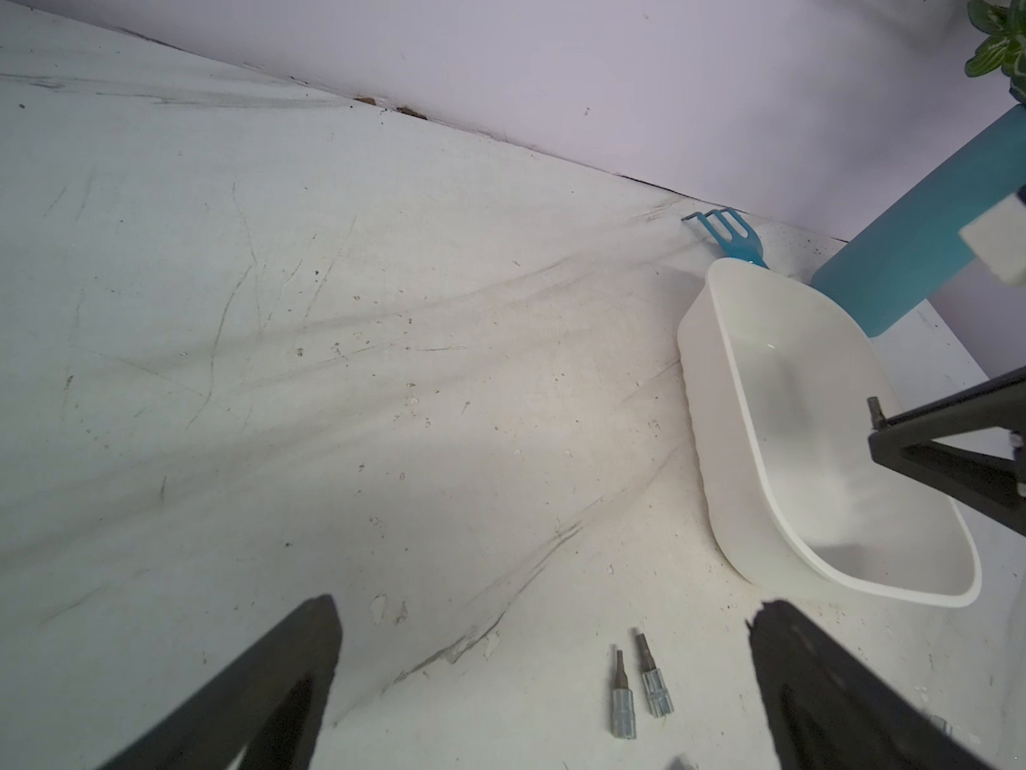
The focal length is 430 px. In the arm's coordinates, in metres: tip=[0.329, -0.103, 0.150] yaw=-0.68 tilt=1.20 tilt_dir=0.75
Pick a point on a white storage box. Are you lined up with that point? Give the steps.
White storage box: pixel (820, 520)
Going straight down, the gripper lands at: (449, 697)
Gap right in the picture ≈ 0.260 m
Gap up in the picture ≈ 0.111 m
Picture right, in the arm's axes = (cos(yaw), sin(yaw)) = (cos(-0.68), sin(-0.68)) = (0.778, -0.629)
Picture up, in the arm's axes = (-sin(yaw), cos(yaw)) = (0.629, 0.778)
Move = gap right · picture right + gap up · picture up = 0.260 · (0.778, -0.629) + 0.111 · (0.629, 0.778) = (0.272, -0.077) m
Target = tip + move = (0.329, -0.103) + (0.272, -0.077) = (0.601, -0.180) m
Distance to move = √(0.272² + (-0.077)²) = 0.283 m
Lined up (within 0.02 m)? 0.283 ≥ 0.02, so no
